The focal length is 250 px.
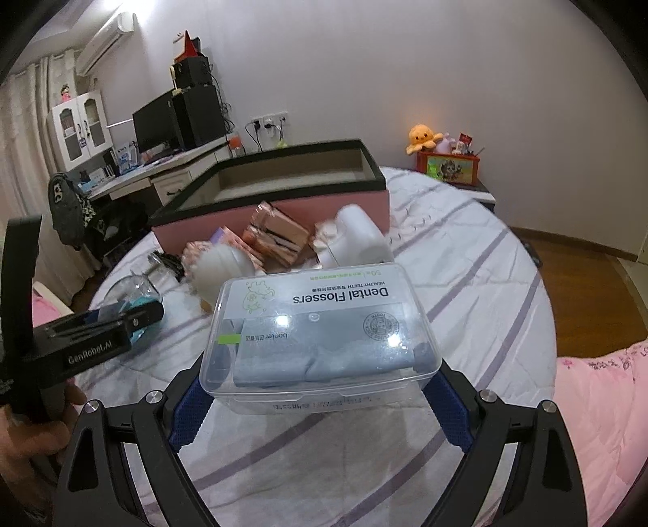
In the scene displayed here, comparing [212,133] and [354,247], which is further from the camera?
[212,133]

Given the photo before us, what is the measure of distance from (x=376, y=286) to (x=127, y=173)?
2.255 metres

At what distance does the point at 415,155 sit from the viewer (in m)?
1.238

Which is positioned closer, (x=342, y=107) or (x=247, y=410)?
(x=247, y=410)

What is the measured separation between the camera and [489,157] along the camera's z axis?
1.099m

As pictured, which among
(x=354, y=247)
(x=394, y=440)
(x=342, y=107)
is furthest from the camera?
(x=342, y=107)

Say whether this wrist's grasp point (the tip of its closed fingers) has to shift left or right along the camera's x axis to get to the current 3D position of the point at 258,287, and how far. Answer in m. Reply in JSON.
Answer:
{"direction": "left", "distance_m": 0.028}

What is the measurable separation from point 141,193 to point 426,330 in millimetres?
2411

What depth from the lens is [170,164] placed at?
1023 mm

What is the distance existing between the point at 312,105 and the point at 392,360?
150.1 cm

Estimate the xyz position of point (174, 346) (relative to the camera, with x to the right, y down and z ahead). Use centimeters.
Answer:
(-11.7, 5.5, 17.3)

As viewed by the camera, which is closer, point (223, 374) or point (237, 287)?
point (223, 374)

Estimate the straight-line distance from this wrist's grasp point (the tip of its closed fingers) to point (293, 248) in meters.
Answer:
0.114

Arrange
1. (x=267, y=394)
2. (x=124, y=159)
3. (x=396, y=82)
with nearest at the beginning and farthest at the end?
(x=267, y=394) < (x=396, y=82) < (x=124, y=159)

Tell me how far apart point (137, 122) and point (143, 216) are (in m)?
0.771

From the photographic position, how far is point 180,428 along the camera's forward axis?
62mm

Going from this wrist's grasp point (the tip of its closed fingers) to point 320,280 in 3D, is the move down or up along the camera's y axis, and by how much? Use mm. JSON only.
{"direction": "up", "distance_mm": 35}

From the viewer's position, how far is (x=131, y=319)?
14.4 centimetres

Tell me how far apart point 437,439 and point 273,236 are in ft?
0.648

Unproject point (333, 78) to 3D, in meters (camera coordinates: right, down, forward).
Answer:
(0.077, -1.093, 1.052)

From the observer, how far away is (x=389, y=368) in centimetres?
7.7

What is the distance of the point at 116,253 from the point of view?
150.6 centimetres

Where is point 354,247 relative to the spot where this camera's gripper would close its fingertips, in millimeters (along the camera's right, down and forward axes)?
(24, -59, 50)

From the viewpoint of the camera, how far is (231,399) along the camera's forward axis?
80 millimetres

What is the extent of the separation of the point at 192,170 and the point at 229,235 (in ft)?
3.772

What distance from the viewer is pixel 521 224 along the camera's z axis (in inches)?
50.51

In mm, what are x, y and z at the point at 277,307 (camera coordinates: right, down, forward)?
(-17, 12, 98)
